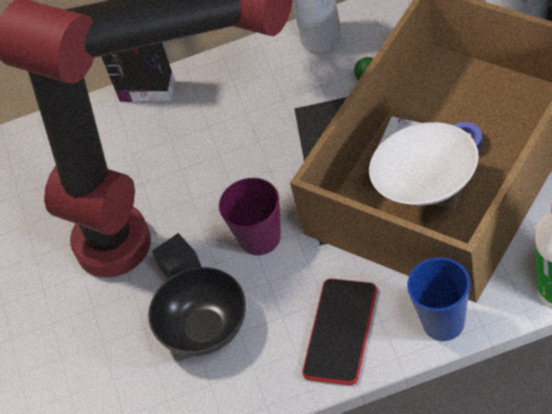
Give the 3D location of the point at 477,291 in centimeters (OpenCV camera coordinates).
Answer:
(25.7, 10.9, 177.4)

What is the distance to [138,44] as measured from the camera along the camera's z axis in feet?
5.537

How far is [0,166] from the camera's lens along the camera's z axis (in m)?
2.058

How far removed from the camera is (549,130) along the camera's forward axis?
1812 millimetres

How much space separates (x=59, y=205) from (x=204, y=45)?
5.043ft

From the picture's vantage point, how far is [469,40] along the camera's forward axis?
199.5cm

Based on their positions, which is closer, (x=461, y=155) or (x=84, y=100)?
(x=84, y=100)

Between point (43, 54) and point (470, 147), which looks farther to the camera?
point (470, 147)

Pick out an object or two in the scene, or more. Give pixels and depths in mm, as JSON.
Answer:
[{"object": "cup", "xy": [440, 292], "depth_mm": 1772}]

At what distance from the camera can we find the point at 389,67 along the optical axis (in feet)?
6.343

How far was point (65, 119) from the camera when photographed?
1.699 m

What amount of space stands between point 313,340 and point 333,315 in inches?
1.72

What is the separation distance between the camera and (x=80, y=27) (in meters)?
1.623

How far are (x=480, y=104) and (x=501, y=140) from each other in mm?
71

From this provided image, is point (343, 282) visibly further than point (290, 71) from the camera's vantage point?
No

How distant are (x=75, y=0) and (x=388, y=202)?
1.769 meters

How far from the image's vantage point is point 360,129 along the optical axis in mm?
1918

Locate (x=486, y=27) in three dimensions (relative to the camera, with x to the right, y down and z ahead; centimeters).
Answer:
(29.6, -25.2, 195.0)
